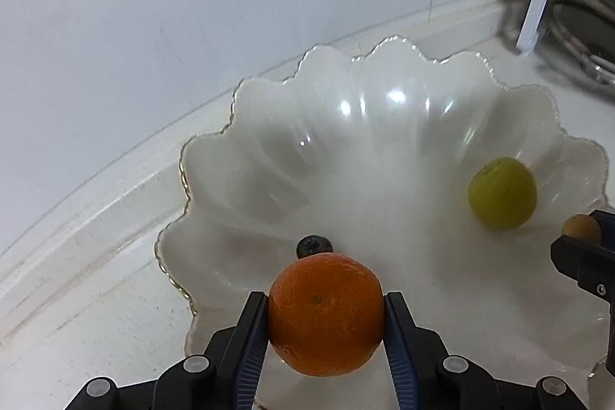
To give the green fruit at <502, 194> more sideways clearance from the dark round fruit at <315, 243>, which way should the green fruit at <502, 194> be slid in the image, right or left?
right
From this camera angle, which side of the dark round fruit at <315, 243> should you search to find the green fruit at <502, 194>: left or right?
right
